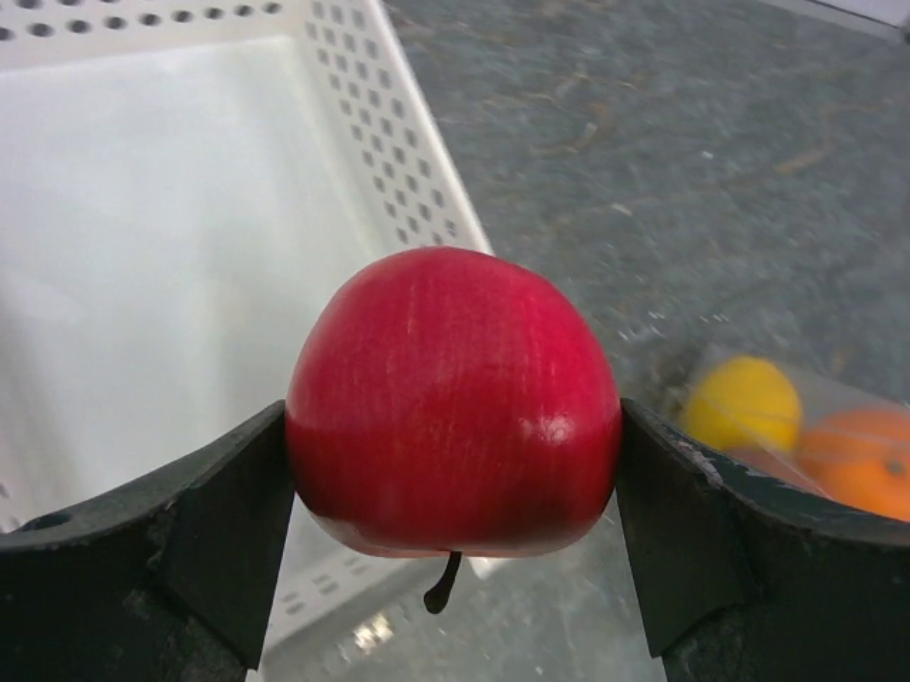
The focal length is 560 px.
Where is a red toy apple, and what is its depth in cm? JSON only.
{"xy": [452, 401], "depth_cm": 10.2}
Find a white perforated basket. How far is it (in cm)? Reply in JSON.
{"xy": [407, 155], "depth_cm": 25.6}
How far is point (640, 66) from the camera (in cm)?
42.1
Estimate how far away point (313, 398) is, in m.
0.110
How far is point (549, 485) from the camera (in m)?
0.104
